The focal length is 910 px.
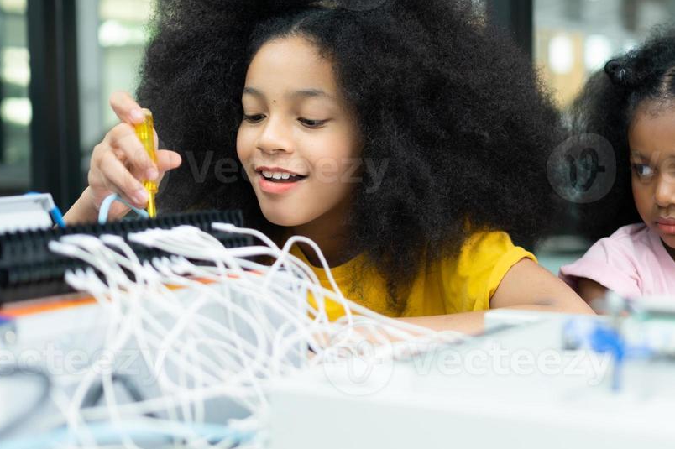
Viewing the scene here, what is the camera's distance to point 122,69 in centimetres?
501

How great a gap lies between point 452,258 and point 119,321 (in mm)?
606

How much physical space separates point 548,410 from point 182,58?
0.98 metres

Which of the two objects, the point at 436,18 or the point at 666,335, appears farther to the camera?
the point at 436,18

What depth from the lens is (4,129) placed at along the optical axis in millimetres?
5166

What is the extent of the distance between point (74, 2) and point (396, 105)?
68.5 inches

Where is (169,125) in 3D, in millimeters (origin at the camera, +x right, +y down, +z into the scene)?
(-242, -144, 1339)

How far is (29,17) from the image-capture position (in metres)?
2.54

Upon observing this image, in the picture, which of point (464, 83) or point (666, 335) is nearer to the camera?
point (666, 335)

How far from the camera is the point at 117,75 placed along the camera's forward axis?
561 centimetres

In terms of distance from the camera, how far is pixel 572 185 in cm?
138

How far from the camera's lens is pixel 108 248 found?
2.26 ft

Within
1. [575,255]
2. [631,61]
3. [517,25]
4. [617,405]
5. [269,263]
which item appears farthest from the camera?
[575,255]

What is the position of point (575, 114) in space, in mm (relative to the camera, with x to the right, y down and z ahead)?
(371, -172, 1392)

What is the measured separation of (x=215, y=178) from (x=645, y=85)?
63cm

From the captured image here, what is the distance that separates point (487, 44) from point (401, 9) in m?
0.13

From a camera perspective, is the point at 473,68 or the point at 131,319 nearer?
the point at 131,319

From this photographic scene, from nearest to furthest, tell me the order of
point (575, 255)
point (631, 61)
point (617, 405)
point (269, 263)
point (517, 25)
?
point (617, 405) → point (269, 263) → point (631, 61) → point (517, 25) → point (575, 255)

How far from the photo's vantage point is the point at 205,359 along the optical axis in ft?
2.11

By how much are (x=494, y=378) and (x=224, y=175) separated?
0.83 m

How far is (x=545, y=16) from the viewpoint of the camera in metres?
5.31

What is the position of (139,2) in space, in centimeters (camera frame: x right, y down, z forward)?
(-122, -138, 574)

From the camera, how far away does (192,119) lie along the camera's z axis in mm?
1313
